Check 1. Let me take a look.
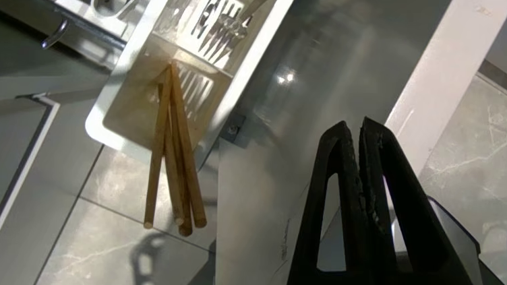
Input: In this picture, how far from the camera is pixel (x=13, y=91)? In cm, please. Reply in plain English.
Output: Judging by eye, pixel (x=13, y=91) is 43.1 cm from the camera.
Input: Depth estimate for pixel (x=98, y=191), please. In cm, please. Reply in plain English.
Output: The distance between the camera and pixel (x=98, y=191) comes out to 90.7 cm.
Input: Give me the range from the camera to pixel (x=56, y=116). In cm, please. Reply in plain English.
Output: The camera sees pixel (x=56, y=116) at a depth of 55.5 cm.
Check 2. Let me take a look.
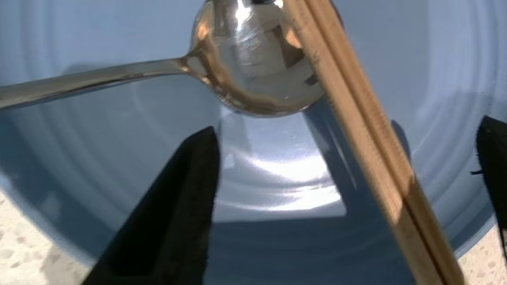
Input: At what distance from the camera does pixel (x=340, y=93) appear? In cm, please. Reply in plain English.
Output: The depth of pixel (x=340, y=93) is 14.8 cm.
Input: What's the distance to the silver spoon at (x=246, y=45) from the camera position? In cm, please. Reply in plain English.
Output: The distance from the camera to the silver spoon at (x=246, y=45) is 16.9 cm.
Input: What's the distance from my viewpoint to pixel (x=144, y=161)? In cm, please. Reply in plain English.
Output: Pixel (x=144, y=161) has a depth from the camera of 16.5 cm.
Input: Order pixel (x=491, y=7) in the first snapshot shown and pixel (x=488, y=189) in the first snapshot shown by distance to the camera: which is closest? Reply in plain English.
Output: Of pixel (x=491, y=7) in the first snapshot shown and pixel (x=488, y=189) in the first snapshot shown, the lower depth value goes to pixel (x=491, y=7) in the first snapshot shown.
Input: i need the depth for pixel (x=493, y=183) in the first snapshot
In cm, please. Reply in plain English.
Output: The z-distance from the camera to pixel (x=493, y=183) in the first snapshot is 96.0 cm.
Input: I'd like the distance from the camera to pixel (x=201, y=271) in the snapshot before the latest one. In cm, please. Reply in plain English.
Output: The distance between the camera and pixel (x=201, y=271) in the snapshot before the latest one comes out to 95.1 cm.
